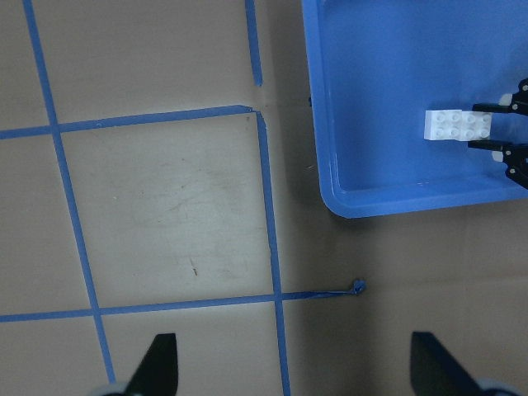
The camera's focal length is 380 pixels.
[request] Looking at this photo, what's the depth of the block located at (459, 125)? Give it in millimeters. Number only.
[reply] 416
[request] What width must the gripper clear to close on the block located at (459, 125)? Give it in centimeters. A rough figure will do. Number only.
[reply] 3
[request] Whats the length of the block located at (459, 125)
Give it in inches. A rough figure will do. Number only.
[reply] 3
